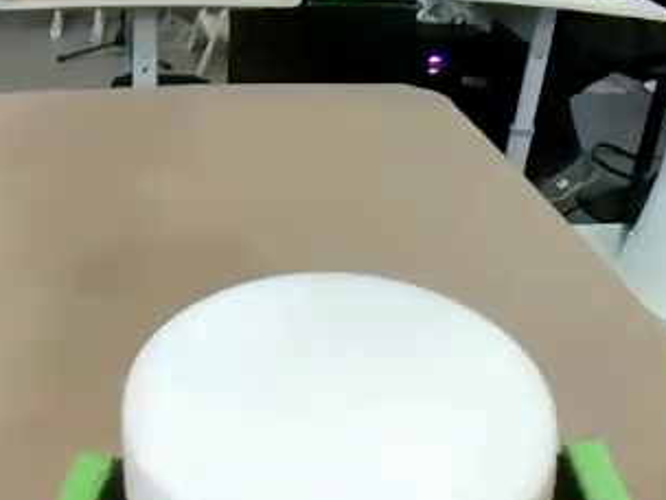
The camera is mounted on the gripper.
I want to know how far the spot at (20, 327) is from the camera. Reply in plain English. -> That's 37.1cm.
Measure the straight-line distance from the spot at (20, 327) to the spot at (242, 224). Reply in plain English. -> Roughly 15.3cm in a straight line.
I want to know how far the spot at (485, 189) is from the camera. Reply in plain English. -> The depth is 54.1cm.
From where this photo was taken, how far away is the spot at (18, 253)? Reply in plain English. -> The camera is 42.6cm from the spot at (18, 253).
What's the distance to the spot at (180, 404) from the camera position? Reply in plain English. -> Roughly 8.8cm from the viewpoint.
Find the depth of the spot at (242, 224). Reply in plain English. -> Roughly 47.5cm from the viewpoint.
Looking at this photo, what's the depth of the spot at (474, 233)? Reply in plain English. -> Estimated at 48.7cm.
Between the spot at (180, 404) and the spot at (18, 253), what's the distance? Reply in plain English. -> 37.5cm
